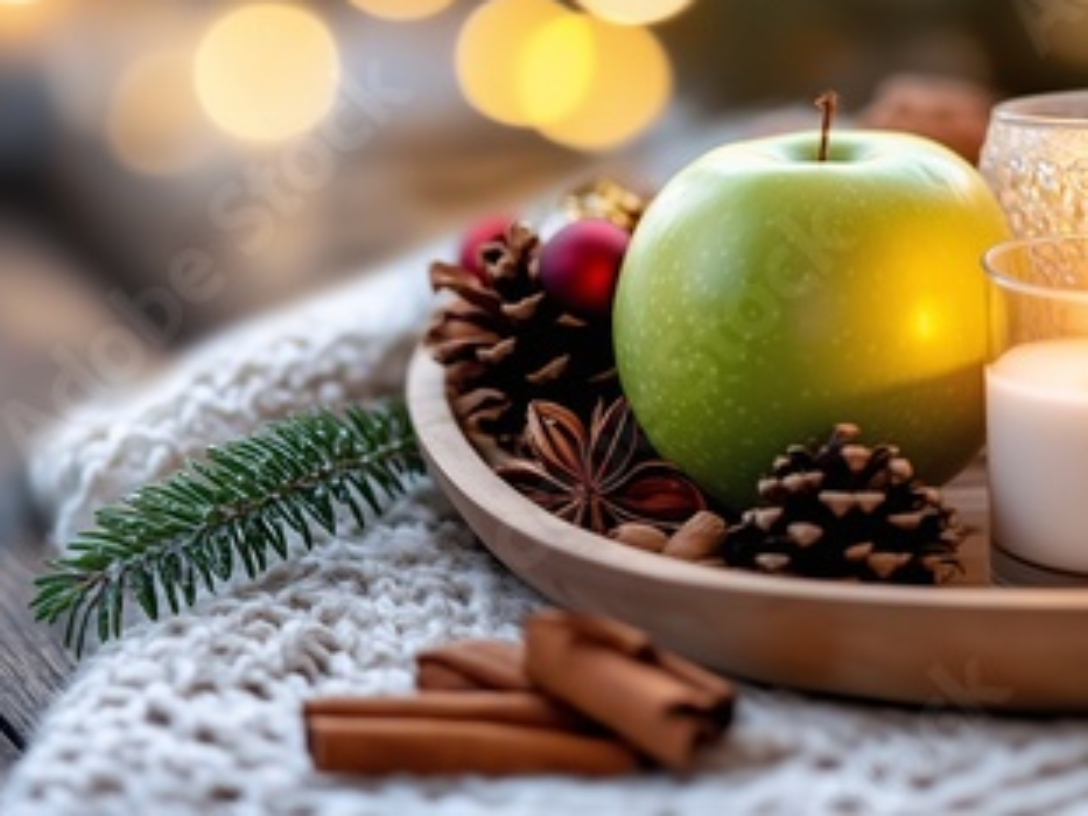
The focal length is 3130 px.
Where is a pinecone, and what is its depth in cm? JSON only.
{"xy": [848, 516], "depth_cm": 61.7}
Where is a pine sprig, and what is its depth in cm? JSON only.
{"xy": [225, 516], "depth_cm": 67.0}
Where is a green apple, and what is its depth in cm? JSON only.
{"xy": [809, 306], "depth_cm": 64.8}
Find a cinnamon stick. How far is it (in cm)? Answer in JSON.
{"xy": [456, 747], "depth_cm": 57.7}
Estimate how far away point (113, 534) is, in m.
0.661
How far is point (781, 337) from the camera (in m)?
0.650
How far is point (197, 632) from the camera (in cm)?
63.2
